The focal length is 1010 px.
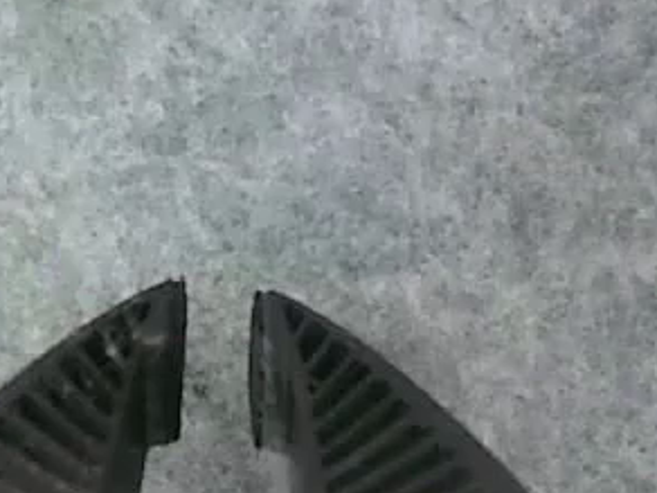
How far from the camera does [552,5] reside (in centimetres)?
14.9

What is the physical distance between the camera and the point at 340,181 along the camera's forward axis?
0.469ft

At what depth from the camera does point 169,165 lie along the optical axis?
0.452 ft

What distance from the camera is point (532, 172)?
149mm

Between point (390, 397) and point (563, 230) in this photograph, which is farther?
point (563, 230)

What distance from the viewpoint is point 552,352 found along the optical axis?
15.0 centimetres

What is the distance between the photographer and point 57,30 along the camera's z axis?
134 mm

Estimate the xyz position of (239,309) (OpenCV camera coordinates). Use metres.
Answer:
(-0.012, 0.009, 0.140)

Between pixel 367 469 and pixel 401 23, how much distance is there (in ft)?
0.23

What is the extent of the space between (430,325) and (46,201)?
5.6 cm

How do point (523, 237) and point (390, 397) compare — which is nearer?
point (390, 397)

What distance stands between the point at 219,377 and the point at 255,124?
0.115 feet

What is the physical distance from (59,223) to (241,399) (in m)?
0.03

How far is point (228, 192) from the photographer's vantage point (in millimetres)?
140

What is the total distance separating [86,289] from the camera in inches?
5.34

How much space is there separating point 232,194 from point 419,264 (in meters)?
0.03

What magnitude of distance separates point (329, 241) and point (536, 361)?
0.115 feet

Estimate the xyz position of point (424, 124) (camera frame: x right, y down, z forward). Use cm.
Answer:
(1.4, -1.8, 14.5)

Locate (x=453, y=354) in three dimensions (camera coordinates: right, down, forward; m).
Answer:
(0.018, 0.015, 0.147)

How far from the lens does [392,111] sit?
0.14m
